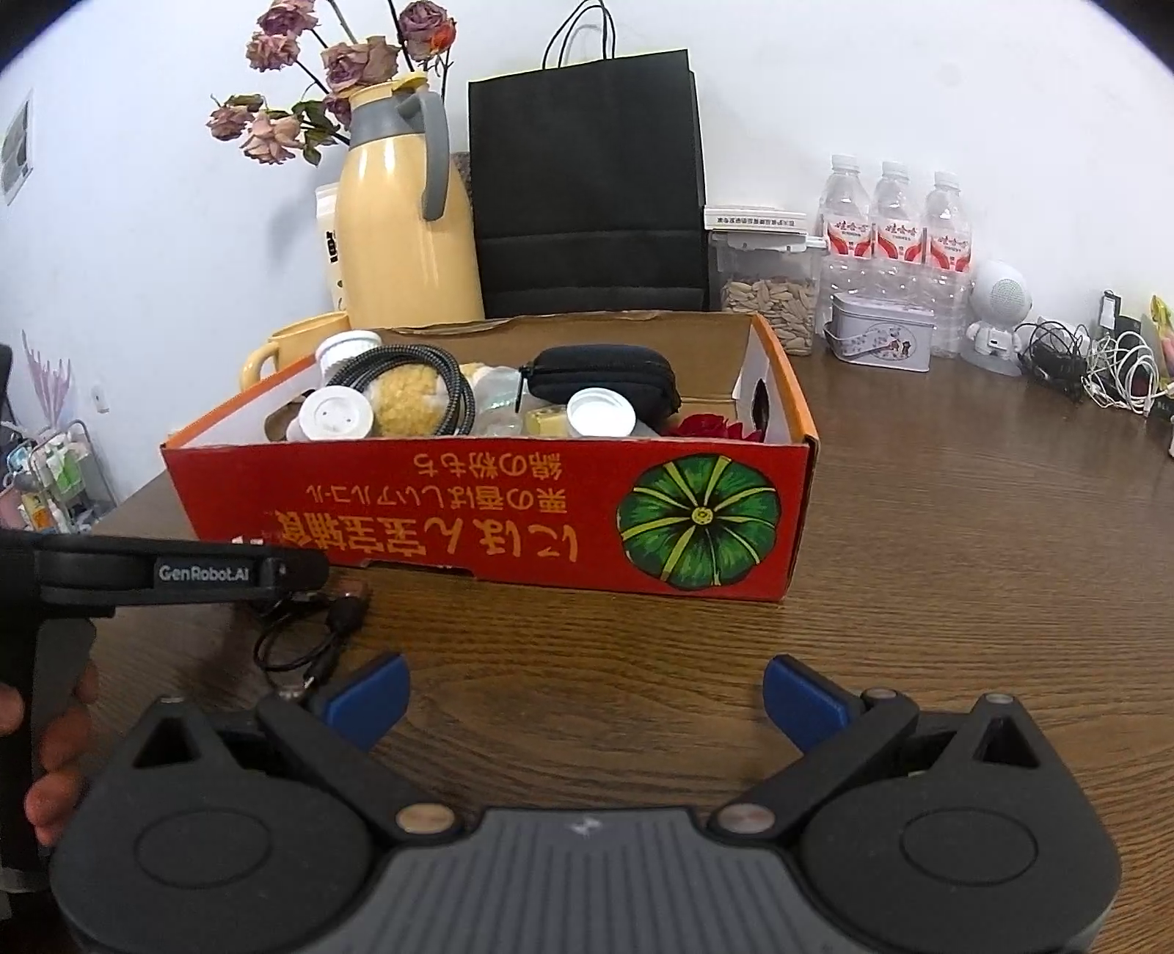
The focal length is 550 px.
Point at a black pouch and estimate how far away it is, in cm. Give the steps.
Pixel: (637, 372)
Opposite edges: (535, 359), (679, 395)
Size in the image = √((679 - 535)² + (395 - 359)²) = 148 px
Real size ≈ 7.1 cm
Depth = focal length × real size / size in the image = 550 × 7.1 / 148 = 26.4 cm
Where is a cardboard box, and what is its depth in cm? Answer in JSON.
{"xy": [637, 514], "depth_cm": 19.7}
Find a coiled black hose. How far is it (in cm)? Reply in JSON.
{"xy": [381, 359], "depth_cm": 27.9}
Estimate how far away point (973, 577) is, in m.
0.210
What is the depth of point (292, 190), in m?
0.651
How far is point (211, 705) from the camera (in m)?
0.177
